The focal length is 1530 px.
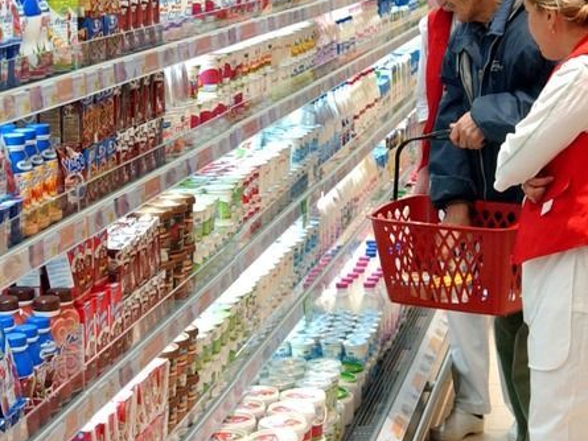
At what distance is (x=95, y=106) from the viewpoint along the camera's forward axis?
2924 millimetres

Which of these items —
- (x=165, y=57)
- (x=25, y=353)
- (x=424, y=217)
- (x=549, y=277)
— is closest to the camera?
(x=25, y=353)

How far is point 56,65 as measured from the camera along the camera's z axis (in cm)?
265

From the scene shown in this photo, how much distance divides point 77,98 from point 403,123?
447 cm

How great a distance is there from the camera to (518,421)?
502cm

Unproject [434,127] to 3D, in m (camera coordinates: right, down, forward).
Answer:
(0.44, -0.30, 4.88)

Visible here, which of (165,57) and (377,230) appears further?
(377,230)

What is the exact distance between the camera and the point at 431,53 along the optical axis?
16.6 ft

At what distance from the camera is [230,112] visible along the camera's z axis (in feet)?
12.9

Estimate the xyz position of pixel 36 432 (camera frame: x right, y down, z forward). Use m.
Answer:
(-0.42, 0.35, 2.49)

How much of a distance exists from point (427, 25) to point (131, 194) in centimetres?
235

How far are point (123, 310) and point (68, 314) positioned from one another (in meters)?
0.29

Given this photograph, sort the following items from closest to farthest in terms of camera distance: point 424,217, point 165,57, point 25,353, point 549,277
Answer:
point 25,353 < point 165,57 < point 549,277 < point 424,217

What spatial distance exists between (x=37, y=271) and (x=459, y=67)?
6.90 feet

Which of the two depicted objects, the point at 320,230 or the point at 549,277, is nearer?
the point at 549,277

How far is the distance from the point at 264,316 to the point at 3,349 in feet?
5.86

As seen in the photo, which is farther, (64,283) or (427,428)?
(427,428)

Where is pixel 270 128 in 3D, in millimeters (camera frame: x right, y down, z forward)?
(-77, -297, 4987)

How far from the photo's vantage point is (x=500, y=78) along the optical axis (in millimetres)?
4416

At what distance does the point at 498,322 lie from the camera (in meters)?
4.94

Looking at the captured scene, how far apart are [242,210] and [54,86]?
1485 millimetres

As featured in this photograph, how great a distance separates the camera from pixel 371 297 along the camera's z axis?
556 centimetres

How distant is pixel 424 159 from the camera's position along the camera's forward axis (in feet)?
17.3
